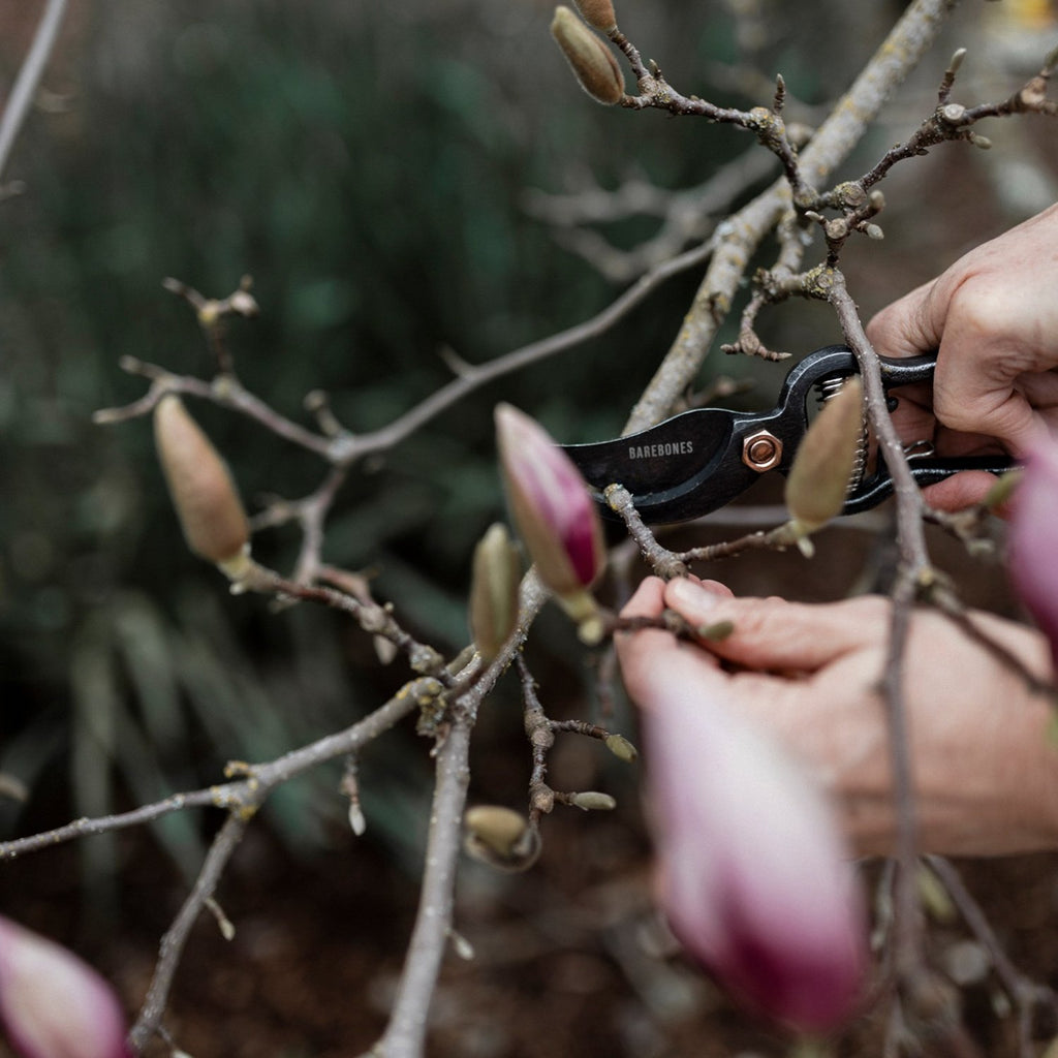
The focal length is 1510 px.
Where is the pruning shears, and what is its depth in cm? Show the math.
Pixel: (754, 446)
Edge pixels: (583, 472), (1005, 456)
Size in the image = sqrt((1005 - 583)^2 + (472 - 456)^2) = 422 px
Physical size ≈ 15.5 cm
Depth = focal length * physical size / size in the image = 1510 * 15.5 / 422 = 55.5 cm
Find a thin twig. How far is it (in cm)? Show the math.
Pixel: (184, 928)
Edge pixels: (131, 1049), (237, 813)
Size in the image = sqrt((237 - 131)^2 + (1049 - 813)^2) = 259 px
Physical size ≈ 7.8 cm
Depth = focal length * physical size / size in the image = 1510 * 7.8 / 259 = 45.5 cm
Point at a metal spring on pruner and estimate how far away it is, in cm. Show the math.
Pixel: (862, 443)
Edge pixels: (829, 379), (863, 479)
Size in the image = sqrt((863 - 829)^2 + (479 - 379)^2) = 106 px
Physical size ≈ 3.9 cm
Depth = focal length * physical size / size in the image = 1510 * 3.9 / 106 = 55.6 cm
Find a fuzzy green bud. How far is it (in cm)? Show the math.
Pixel: (201, 487)
Edge pixels: (163, 398), (232, 573)
Size in the image = sqrt((232 - 163)^2 + (573 - 398)^2) = 188 px
Physical size ≈ 5.5 cm
Depth = focal length * physical size / size in the image = 1510 * 5.5 / 188 = 44.2 cm
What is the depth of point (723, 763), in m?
0.355
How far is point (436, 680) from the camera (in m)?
0.466
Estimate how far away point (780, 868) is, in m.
0.347
